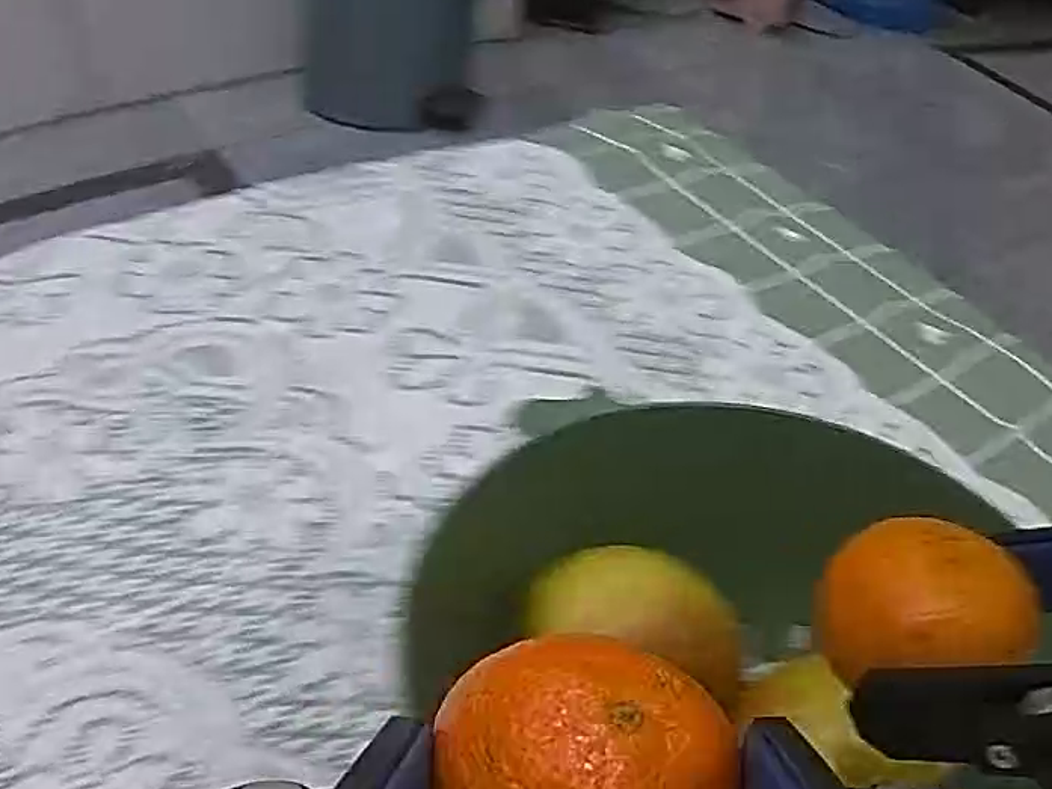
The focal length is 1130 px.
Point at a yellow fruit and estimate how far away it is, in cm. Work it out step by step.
Pixel: (639, 596)
Edge pixels: (541, 575), (739, 646)
Size in pixels = sqrt((739 - 541)^2 + (646 - 575)^2) = 210 px
Real size ≈ 5.9 cm
Depth = focal length * real size / size in pixels = 1130 * 5.9 / 210 = 31.7 cm
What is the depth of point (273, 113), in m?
1.493
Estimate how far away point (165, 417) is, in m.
0.414
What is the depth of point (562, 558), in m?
0.326
